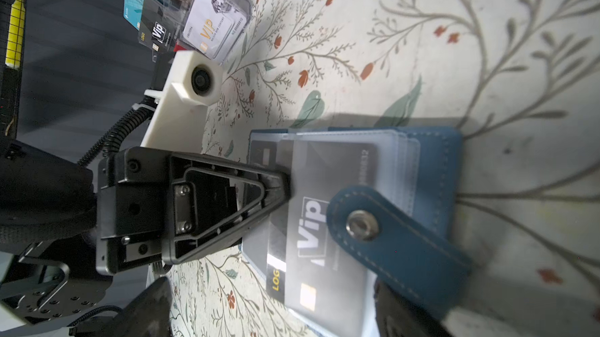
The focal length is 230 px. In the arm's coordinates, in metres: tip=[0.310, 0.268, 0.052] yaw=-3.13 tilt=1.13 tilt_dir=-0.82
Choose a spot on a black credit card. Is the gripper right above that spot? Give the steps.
Black credit card: at (316, 215)
Going straight down, the gripper lands at: (319, 281)
Offset right in the image ≈ 0.003 m
Offset up in the image ≈ 0.029 m
Image right, in the arm's axes = (cos(yaw), sin(yaw)) = (cos(-3.13), sin(-3.13)) = (-1.000, -0.012)
Image up, in the arm's axes = (-sin(yaw), cos(yaw)) = (0.012, -1.000)
Move = offset right * image right + offset up * image up = 0.003 * (-1.000, -0.012) + 0.029 * (0.012, -1.000) = (-0.003, -0.029) m
Goal = tip + move = (0.310, 0.268) + (-0.003, -0.029) = (0.307, 0.239) m
Distance to move = sqrt((-0.003)^2 + (-0.029)^2) = 0.029 m
Lined up (within 0.02 m)? 0.029 >= 0.02, so no
